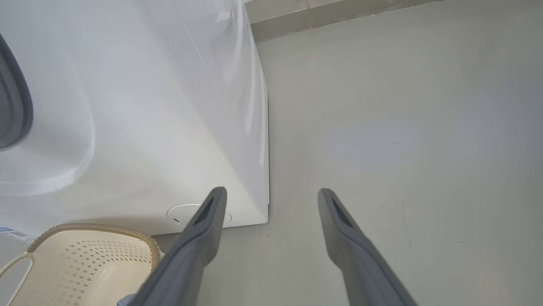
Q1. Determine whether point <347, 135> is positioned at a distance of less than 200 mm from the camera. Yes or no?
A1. No.

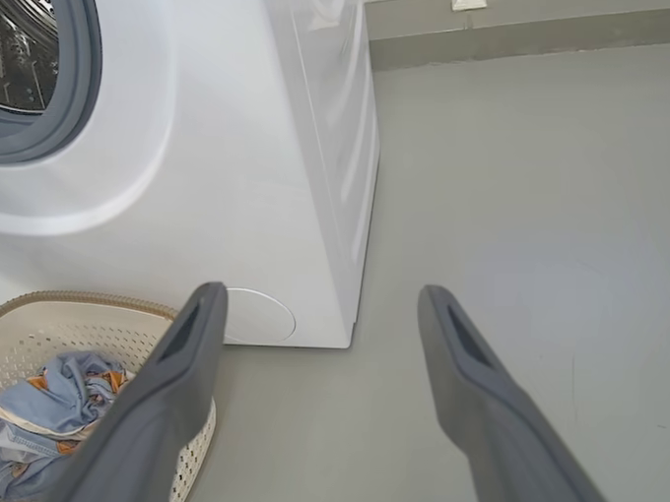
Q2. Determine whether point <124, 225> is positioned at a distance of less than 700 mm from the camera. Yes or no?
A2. Yes.

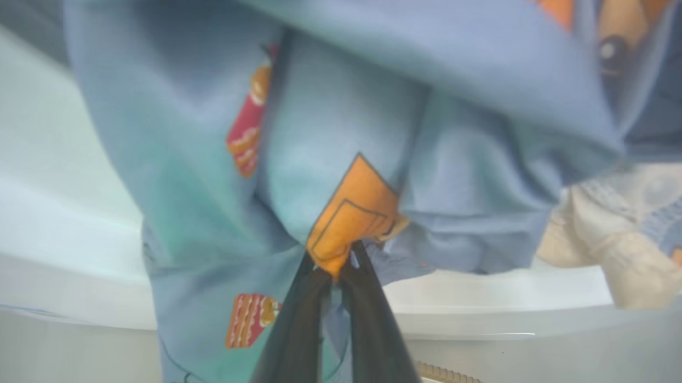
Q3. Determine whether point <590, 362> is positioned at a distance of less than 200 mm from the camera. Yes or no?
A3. No.

